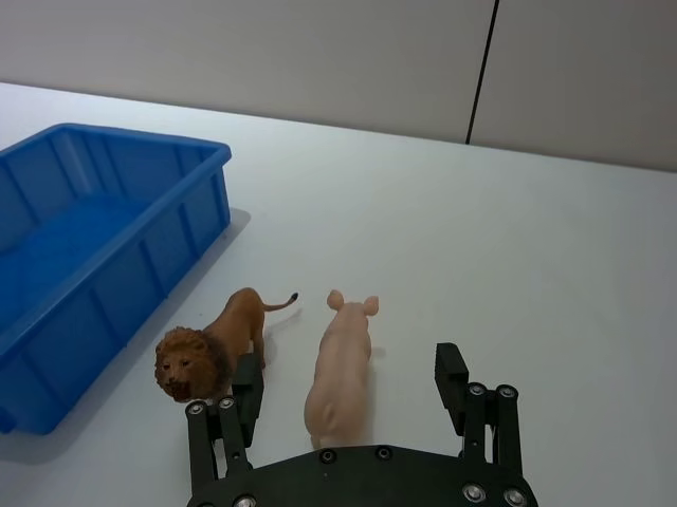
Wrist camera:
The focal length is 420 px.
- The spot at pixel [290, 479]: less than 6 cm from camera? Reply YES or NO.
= NO
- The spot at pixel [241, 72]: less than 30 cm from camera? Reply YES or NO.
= NO
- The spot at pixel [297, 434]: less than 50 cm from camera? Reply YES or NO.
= YES
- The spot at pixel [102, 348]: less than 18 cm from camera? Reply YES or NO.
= NO
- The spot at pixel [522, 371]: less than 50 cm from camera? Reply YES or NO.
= YES
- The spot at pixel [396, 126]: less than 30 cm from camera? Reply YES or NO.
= NO
